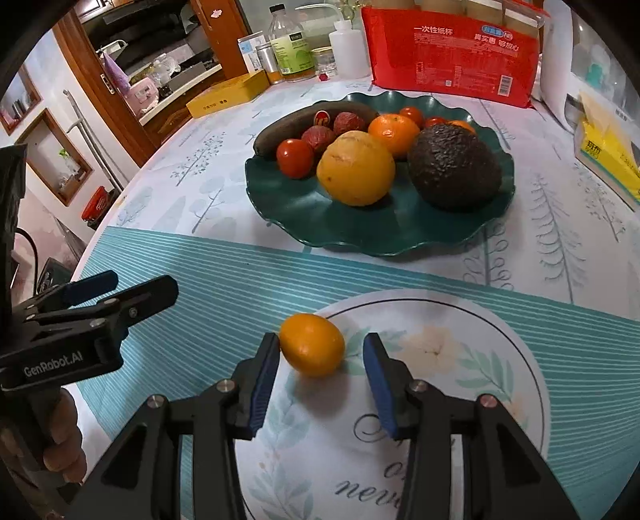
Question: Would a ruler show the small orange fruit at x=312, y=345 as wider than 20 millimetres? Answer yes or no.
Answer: Yes

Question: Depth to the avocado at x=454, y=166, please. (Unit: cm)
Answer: 12.3 centimetres

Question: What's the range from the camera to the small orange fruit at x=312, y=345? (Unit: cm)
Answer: 11.2 centimetres

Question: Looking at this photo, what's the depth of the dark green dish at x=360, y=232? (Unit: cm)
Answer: 15.9 centimetres

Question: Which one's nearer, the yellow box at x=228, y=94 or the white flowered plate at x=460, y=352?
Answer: The white flowered plate

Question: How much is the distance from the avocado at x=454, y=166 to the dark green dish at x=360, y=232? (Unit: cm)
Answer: 7.6 centimetres

